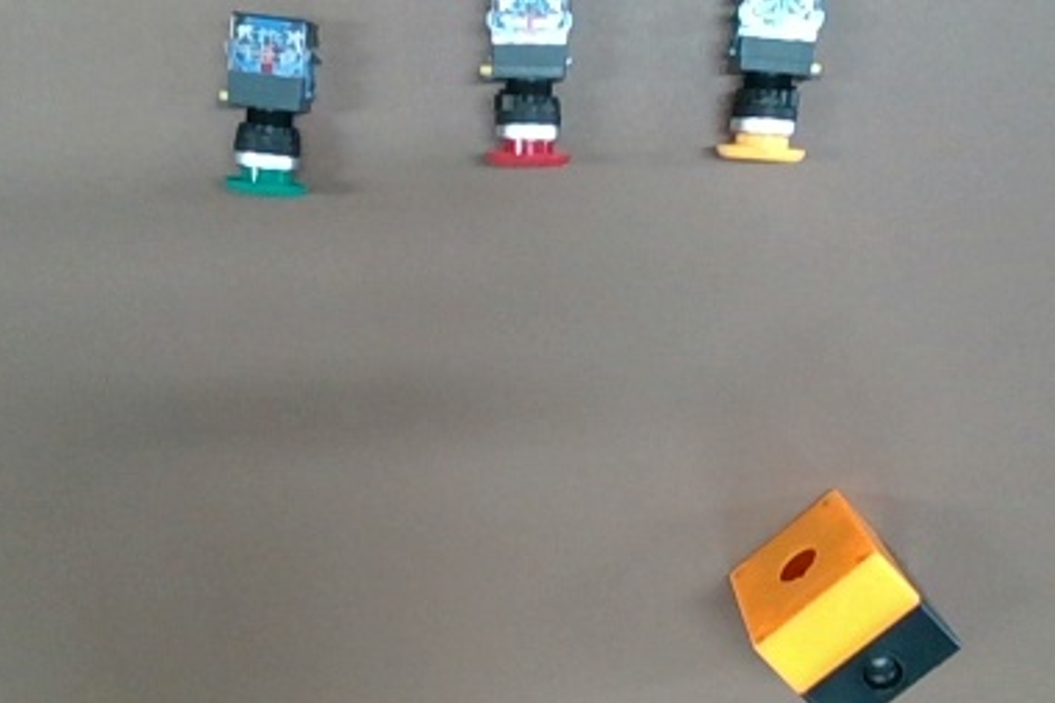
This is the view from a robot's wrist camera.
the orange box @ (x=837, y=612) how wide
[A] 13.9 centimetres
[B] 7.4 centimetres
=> B
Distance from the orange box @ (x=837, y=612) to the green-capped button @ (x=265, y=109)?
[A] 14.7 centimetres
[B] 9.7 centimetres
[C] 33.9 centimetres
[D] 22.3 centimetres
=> C
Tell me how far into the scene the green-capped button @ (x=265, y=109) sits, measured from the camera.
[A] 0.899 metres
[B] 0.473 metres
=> B
